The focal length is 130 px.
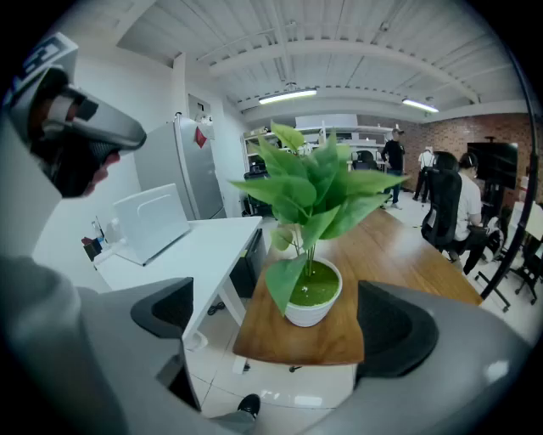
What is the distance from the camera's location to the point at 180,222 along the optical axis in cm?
52.7

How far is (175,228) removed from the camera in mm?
496

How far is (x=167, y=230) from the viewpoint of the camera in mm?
456

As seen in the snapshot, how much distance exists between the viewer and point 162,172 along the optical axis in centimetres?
74.3

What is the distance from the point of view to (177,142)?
0.676 metres

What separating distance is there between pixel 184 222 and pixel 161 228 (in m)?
0.127

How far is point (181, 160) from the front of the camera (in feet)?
2.377

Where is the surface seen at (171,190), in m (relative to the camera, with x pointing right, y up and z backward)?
(-0.452, 0.121, -0.481)

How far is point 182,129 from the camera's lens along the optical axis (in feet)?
2.199

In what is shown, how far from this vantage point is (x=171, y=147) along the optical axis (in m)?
0.679

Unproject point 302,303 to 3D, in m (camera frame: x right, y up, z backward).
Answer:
(0.041, -0.117, -0.154)

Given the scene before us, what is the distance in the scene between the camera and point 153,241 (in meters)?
0.391

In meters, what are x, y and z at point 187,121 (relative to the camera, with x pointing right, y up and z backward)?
(-0.626, 0.708, -0.701)

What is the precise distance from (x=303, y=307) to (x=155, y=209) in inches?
23.05

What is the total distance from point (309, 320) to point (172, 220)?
613mm
